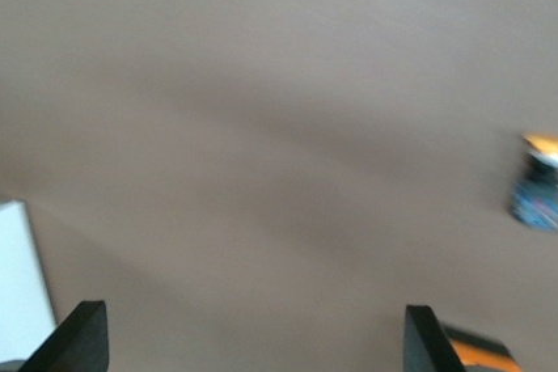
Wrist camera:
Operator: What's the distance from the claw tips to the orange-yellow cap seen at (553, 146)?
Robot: 37.0cm.
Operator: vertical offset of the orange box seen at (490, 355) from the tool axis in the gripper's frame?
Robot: 18.7cm down.
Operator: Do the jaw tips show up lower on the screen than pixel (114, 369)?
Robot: No.
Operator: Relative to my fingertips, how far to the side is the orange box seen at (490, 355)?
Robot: 20.0cm to the right.
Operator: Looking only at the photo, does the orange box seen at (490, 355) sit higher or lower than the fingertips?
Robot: Lower.
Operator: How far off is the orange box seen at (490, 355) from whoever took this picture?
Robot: 47.8cm.
